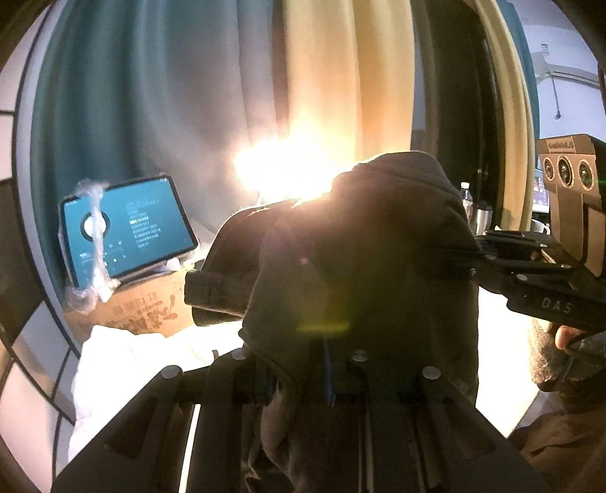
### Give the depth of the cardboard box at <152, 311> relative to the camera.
Around 321 millimetres

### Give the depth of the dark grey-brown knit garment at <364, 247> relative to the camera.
Around 114 millimetres

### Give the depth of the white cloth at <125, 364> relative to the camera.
Around 220 millimetres

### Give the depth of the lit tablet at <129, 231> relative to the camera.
Around 300 millimetres

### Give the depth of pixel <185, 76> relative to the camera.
Around 268 millimetres

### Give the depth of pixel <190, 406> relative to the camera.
Around 62 millimetres

